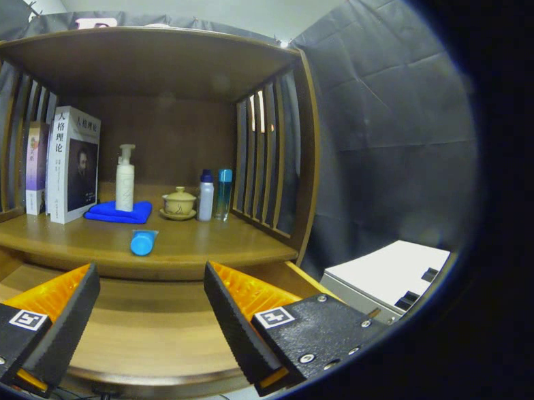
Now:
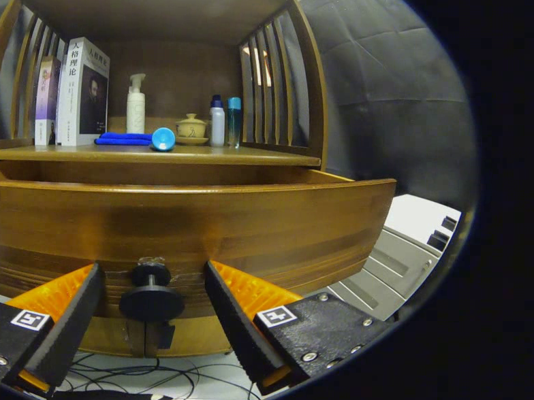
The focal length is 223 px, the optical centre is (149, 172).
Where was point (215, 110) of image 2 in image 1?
[204, 185]
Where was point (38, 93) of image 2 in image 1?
[27, 162]
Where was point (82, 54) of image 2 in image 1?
[68, 126]
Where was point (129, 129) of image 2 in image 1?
[118, 203]
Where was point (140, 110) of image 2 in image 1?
[129, 184]
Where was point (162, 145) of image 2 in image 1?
[142, 250]
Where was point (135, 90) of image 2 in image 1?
[124, 161]
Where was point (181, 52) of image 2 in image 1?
[175, 111]
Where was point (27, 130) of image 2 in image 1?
[18, 198]
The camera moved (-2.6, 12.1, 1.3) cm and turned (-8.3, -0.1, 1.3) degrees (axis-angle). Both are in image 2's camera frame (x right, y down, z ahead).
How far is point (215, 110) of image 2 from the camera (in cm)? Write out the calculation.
Same point in image 1: (204, 185)
Lens distortion: too large to triangulate
Depth by eye ≈ 49.3 cm
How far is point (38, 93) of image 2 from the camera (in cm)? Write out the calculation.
Same point in image 1: (27, 162)
Lens distortion: too large to triangulate
Depth by eye ≈ 43.4 cm
